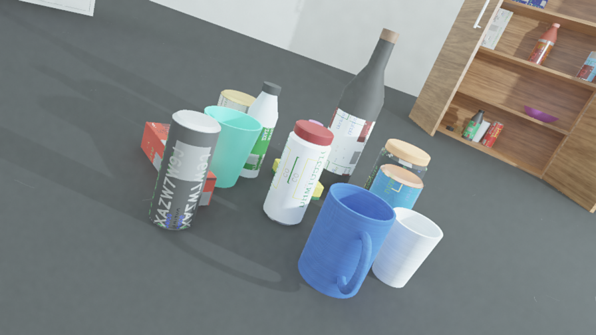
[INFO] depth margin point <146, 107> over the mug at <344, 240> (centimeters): 36
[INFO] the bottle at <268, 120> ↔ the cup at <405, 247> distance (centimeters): 29
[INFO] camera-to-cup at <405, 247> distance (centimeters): 46
